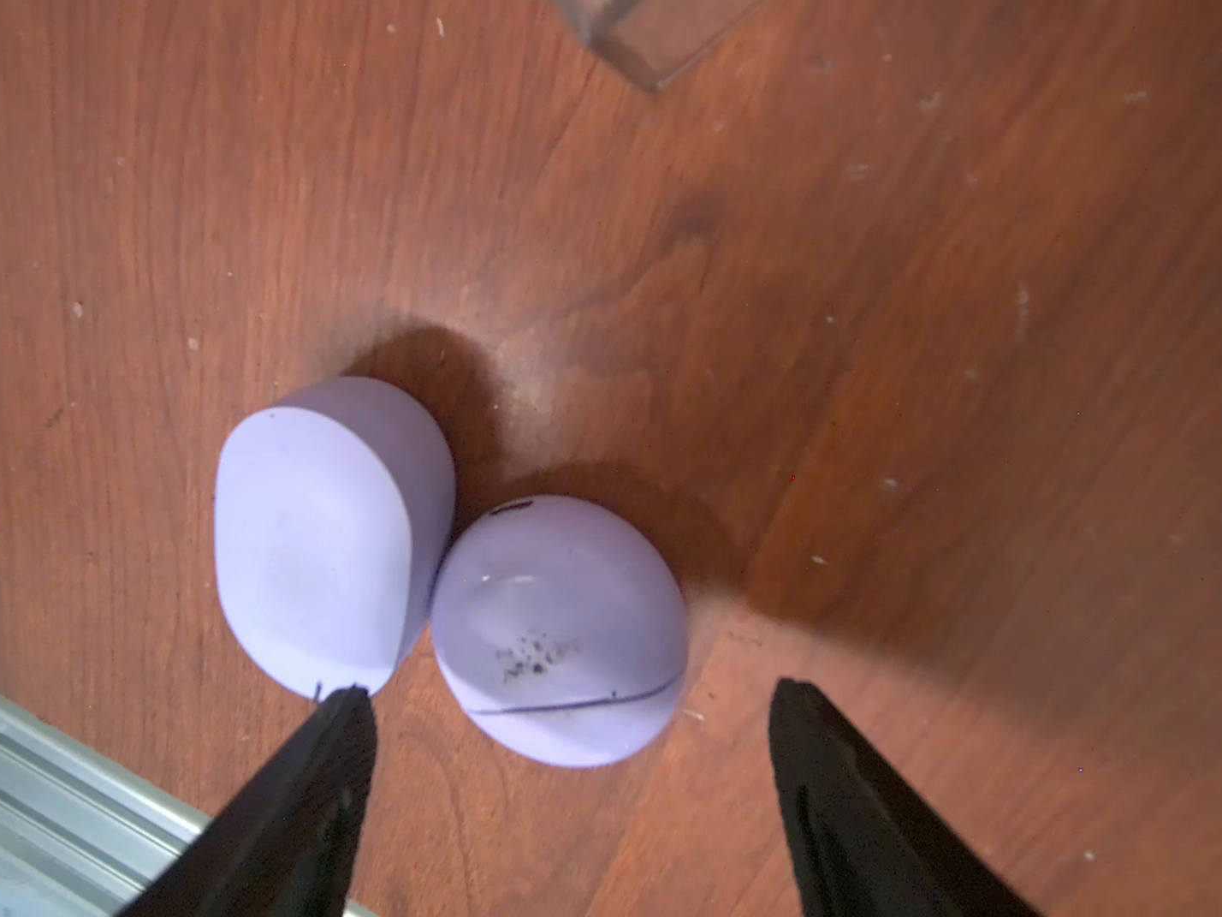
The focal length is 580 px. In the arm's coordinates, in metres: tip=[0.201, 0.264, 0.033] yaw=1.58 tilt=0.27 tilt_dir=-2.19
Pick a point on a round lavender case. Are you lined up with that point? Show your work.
Round lavender case: pixel (555, 628)
Where the gripper would land: (583, 718)
Gap right in the picture ≈ -0.006 m
Gap up in the picture ≈ 0.014 m
Picture right, in the arm's axes = (cos(yaw), sin(yaw)) = (cos(1.58), sin(1.58)) = (-0.009, 1.000)
Picture up, in the arm's axes = (-sin(yaw), cos(yaw)) = (-1.000, -0.009)
Move = gap right × picture right + gap up × picture up = -0.006 × (-0.009, 1.000) + 0.014 × (-1.000, -0.009) = (-0.014, -0.006) m
Goal = tip + move = (0.201, 0.264) + (-0.014, -0.006) = (0.187, 0.258) m
Length of the move = √((-0.014)² + (-0.006)²) = 0.015 m
Lined up (within 0.02 m)? 0.015 < 0.02, so yes
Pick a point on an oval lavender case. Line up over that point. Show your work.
Oval lavender case: pixel (324, 548)
Where the gripper would land: (583, 718)
Gap right in the picture ≈ -0.046 m
Gap up in the picture ≈ 0.023 m
Picture right, in the arm's axes = (cos(yaw), sin(yaw)) = (cos(1.58), sin(1.58)) = (-0.009, 1.000)
Picture up, in the arm's axes = (-sin(yaw), cos(yaw)) = (-1.000, -0.009)
Move = gap right × picture right + gap up × picture up = -0.046 × (-0.009, 1.000) + 0.023 × (-1.000, -0.009) = (-0.023, -0.046) m
Goal = tip + move = (0.201, 0.264) + (-0.023, -0.046) = (0.178, 0.218) m
Length of the move = √((-0.023)² + (-0.046)²) = 0.051 m
Lined up before the move (within 0.02 m)? 0.051 ≥ 0.02, so no
